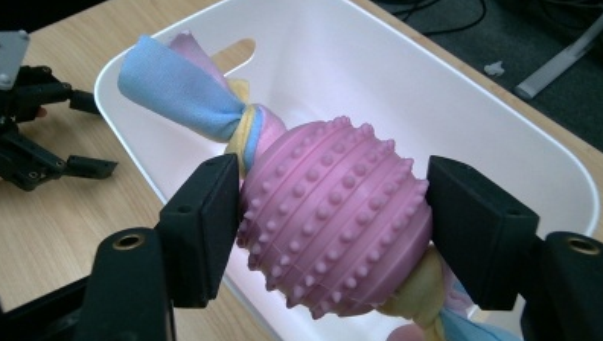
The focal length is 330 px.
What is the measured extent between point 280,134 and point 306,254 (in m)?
0.040

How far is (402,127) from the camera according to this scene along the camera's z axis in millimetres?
274

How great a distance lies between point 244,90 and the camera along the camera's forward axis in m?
0.120

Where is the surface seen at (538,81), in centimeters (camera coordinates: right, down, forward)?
(90.8, -34.2, 124.5)

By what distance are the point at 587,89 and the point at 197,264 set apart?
1.708 m

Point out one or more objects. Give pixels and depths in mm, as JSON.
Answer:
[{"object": "ball toy", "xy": [334, 216], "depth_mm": 83}, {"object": "tub", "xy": [442, 84], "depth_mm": 222}]

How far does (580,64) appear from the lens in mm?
1349

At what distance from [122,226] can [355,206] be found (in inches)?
11.47

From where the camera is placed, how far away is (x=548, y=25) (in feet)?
4.783

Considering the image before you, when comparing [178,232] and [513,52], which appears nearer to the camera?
[178,232]

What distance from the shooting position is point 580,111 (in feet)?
4.042

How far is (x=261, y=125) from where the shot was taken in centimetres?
10.4

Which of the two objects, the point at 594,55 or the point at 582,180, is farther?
the point at 594,55

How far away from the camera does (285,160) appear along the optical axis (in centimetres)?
9.0

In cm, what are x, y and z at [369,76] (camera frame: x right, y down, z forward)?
(5.5, -7.6, 26.9)

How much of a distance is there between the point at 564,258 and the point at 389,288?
3.9 cm

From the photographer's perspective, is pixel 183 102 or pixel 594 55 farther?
pixel 594 55

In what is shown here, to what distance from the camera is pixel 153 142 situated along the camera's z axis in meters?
0.248
